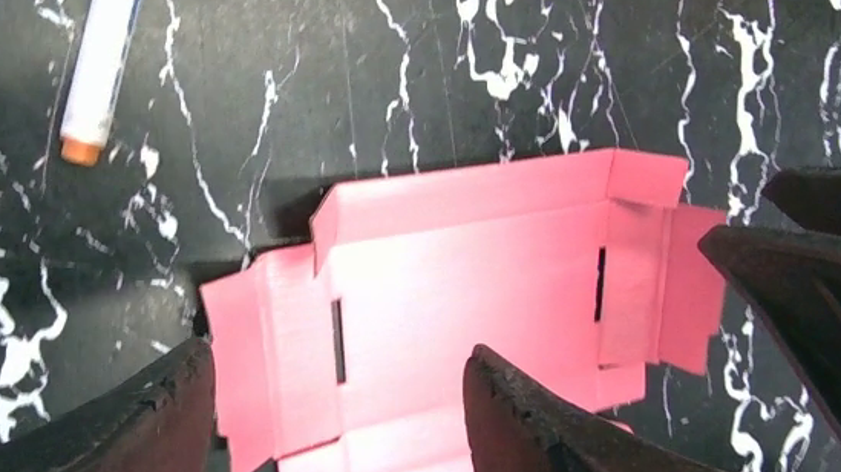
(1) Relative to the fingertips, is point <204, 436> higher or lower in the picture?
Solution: Lower.
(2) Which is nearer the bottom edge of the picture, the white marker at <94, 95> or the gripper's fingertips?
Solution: The gripper's fingertips.
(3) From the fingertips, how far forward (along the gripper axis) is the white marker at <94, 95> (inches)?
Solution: 3.1 in.
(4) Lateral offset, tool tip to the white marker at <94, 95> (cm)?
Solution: Left: 7.0 cm.
